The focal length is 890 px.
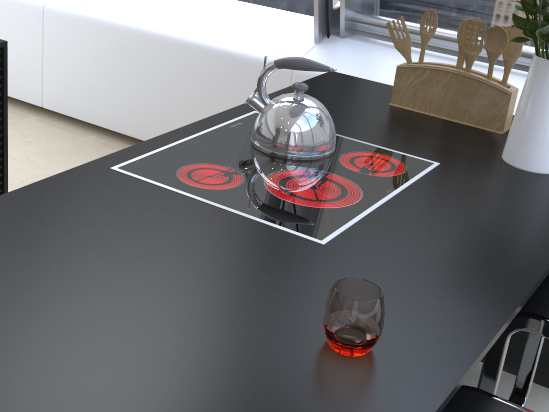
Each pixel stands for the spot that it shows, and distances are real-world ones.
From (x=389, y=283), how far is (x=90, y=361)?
24.0 inches

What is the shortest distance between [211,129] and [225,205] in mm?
497

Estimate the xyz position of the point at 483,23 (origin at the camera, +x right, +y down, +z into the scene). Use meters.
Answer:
(0.59, -0.52, 2.56)

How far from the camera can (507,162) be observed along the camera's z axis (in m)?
2.37

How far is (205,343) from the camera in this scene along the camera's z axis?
1.42m

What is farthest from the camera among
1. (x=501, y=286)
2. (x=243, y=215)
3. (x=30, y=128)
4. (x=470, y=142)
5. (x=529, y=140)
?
(x=30, y=128)

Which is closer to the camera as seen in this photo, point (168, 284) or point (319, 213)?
point (168, 284)

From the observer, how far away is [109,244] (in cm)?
169

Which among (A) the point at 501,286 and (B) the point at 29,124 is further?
(B) the point at 29,124

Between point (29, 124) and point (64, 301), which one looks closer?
point (64, 301)

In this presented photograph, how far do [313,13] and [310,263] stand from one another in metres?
2.89

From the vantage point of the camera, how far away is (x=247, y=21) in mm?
4323

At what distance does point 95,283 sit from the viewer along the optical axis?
5.07ft

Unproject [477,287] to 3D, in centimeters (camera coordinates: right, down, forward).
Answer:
(38, 15, 171)

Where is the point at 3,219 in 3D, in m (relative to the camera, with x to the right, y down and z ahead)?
(-0.54, 0.03, 1.73)

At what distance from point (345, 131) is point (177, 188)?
26.5 inches

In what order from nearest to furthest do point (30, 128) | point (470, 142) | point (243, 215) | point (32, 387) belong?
1. point (32, 387)
2. point (243, 215)
3. point (470, 142)
4. point (30, 128)

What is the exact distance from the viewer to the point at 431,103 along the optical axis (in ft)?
8.85

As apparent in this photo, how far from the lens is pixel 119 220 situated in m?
1.79

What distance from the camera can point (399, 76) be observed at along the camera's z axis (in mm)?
2727

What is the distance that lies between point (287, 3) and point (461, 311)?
3.09 meters

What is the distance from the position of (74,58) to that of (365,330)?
3.57 m

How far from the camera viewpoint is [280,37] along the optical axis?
13.7 ft
